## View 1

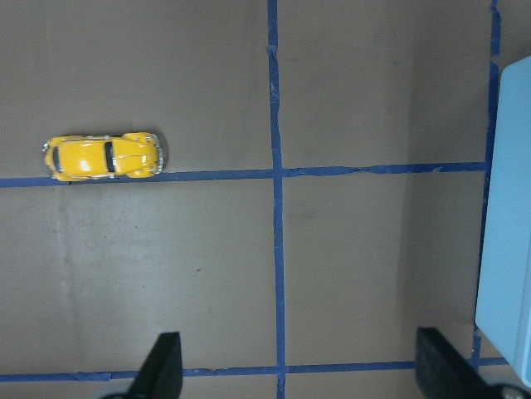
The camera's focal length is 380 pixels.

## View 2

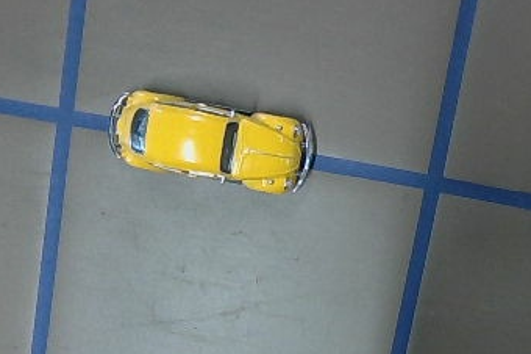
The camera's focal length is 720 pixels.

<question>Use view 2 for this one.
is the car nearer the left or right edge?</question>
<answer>left</answer>
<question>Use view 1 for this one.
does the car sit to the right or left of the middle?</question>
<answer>left</answer>
